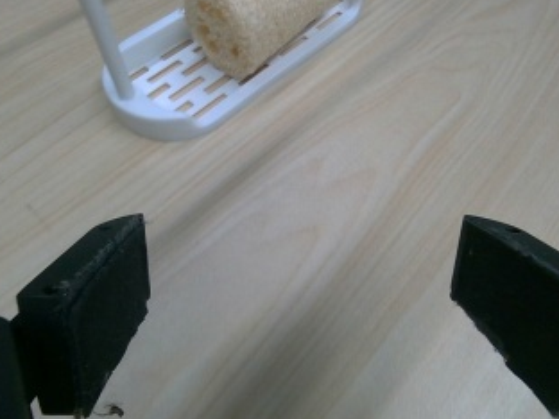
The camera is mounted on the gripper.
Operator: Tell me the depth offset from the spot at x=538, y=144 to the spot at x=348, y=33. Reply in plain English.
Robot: Approximately 3.4 centimetres.
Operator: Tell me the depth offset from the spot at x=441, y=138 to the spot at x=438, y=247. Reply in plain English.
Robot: Approximately -2.8 centimetres.
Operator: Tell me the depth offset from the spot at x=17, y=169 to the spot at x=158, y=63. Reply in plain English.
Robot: Approximately 3.4 centimetres.
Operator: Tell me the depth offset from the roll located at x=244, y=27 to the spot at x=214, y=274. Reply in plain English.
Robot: Approximately -2.4 centimetres.
